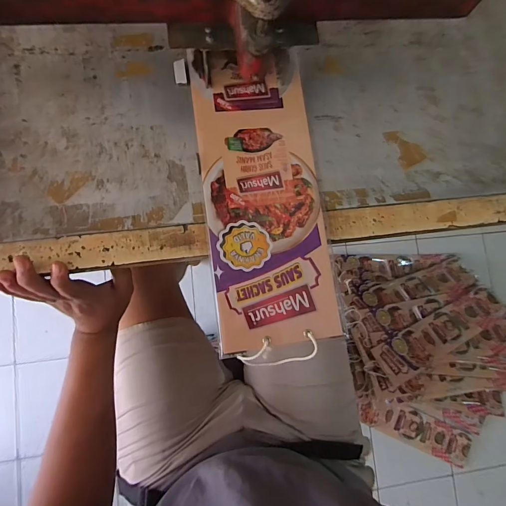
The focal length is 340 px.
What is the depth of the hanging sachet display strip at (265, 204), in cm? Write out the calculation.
Edges: (219, 52), (255, 353)
True size ≈ 33.1 cm
Size in the image = √((255 - 219)² + (353 - 52)²) = 303 px
Depth = focal length · true size / size in the image = 340 · 33.1 / 303 = 37.1 cm
